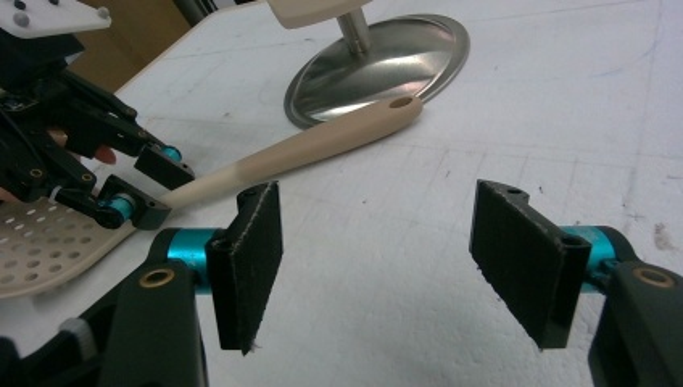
Q1. Straight-line distance, the point at column 158, row 168 to the handle located at column 322, row 149?
A1. 4.8 inches

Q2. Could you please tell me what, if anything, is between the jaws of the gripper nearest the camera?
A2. Nothing, it's empty

Q3. Of the two, the handle located at column 322, row 149 and the point at column 482, row 249, which is closest to the camera?
A3. the point at column 482, row 249

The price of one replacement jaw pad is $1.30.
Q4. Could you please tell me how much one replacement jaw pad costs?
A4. $1.30

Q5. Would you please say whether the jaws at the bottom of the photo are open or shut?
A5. The jaws are open, with a clear gap between them.

Q6. Is it the point at column 447, row 245 or the point at column 308, row 63 that's closer to the camera?
A6. the point at column 447, row 245

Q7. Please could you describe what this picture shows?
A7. Two black grippers with teal parts are over a white surface, where a beige perforated utensil lies near a round, shiny metal base with a post.

